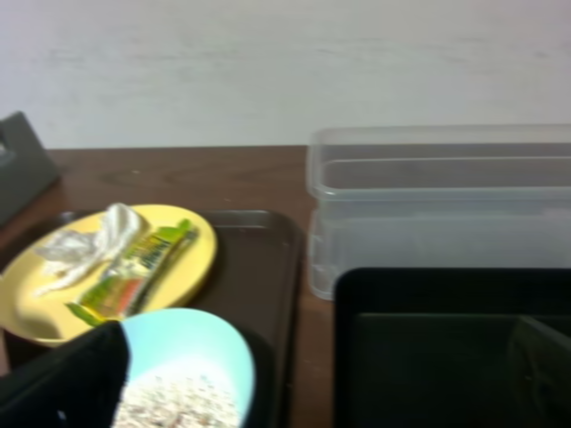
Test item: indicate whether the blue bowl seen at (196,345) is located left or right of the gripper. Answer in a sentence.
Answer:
To reach the blue bowl seen at (196,345), the hand has to go left.
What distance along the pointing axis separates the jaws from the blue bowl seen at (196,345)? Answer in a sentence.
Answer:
Moving straight along its axis, the tool tip reaches the level of the blue bowl seen at (196,345) after 123 mm.
